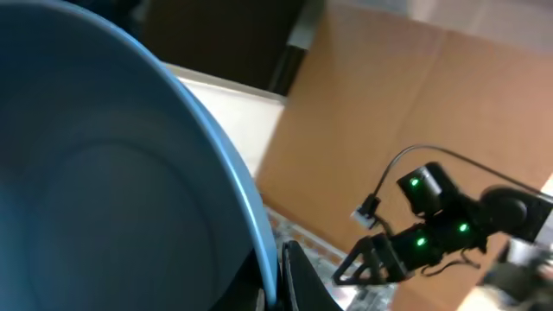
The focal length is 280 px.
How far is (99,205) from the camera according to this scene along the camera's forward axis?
0.405 feet

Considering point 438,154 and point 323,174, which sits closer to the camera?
point 438,154

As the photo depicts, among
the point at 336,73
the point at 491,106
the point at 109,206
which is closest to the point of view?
the point at 109,206

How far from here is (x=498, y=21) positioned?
0.889 m

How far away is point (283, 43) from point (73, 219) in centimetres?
96.6

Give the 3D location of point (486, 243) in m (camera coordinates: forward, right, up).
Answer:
(0.379, 0.283, -0.119)

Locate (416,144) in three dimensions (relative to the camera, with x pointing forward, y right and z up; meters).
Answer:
(0.874, 0.432, 0.036)

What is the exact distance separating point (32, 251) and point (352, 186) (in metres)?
0.914

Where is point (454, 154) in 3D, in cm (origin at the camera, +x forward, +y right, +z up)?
(83.5, 52.5, 0.6)

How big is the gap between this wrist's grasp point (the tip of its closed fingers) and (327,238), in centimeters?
97.2

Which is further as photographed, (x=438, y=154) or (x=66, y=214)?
(x=438, y=154)

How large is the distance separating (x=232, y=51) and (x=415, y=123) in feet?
1.952

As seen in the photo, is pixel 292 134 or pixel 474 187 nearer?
pixel 474 187

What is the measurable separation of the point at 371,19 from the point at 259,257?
0.999 meters

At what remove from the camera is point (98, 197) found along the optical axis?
12.3cm

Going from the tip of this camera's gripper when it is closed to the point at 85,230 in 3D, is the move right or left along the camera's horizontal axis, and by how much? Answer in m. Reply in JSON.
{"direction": "left", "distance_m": 0.087}

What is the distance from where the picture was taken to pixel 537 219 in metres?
0.333

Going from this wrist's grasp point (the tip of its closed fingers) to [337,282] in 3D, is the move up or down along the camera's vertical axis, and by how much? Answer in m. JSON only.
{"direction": "down", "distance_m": 0.166}

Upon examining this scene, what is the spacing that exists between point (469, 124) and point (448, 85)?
0.131m

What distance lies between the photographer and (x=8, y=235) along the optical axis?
13.1 cm

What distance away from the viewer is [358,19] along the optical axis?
3.000 ft

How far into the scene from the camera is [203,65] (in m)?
0.724

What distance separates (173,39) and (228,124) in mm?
305

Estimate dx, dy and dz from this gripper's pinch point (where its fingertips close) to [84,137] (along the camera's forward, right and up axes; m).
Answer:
(0.023, -0.082, 0.042)

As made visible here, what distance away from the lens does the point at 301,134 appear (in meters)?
1.028

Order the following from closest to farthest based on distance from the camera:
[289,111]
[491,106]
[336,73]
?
[491,106]
[336,73]
[289,111]

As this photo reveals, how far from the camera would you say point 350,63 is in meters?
0.936
